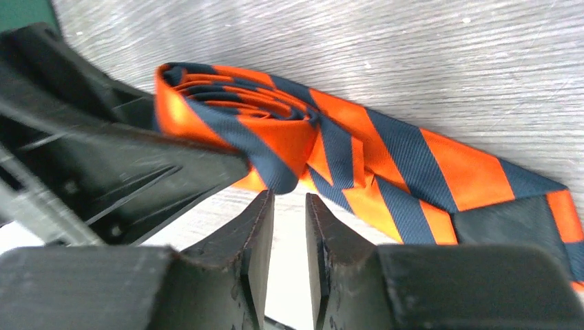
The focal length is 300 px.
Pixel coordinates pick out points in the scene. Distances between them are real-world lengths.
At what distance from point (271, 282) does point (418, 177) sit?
6.69 inches

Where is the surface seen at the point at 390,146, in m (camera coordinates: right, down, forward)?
(0.049, -0.010, 0.150)

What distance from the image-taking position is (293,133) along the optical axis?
0.149 m

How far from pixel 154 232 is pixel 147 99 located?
79 mm

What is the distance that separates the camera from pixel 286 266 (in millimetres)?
240

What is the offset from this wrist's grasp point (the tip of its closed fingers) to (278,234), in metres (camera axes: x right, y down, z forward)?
(-0.009, 0.037, 0.083)

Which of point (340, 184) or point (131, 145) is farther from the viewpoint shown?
point (340, 184)

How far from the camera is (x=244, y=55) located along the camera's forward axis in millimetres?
192

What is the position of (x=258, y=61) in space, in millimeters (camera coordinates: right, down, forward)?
(-22, -66, 187)

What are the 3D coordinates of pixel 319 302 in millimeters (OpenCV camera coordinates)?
(8, 41, 90)

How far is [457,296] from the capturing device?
0.031 m

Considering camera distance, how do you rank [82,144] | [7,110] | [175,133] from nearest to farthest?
[7,110]
[82,144]
[175,133]

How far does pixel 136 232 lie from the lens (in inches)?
5.90

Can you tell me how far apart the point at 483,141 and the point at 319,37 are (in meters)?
0.095

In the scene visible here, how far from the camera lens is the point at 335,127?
0.521 ft

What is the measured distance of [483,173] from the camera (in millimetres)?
130

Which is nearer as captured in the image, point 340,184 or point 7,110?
point 7,110

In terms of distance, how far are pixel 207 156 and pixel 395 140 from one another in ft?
0.308

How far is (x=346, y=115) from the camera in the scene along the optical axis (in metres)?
0.159

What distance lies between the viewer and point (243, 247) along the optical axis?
0.266 feet

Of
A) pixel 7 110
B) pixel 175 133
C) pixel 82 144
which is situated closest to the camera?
pixel 7 110

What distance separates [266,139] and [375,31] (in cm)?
7.4

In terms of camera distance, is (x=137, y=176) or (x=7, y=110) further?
(x=137, y=176)

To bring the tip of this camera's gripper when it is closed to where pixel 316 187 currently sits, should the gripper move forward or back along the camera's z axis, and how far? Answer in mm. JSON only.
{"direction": "forward", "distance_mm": 32}

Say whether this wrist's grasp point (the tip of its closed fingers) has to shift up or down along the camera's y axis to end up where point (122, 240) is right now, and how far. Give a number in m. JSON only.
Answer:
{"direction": "down", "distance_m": 0.021}

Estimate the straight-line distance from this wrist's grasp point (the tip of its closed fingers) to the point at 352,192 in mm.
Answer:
39
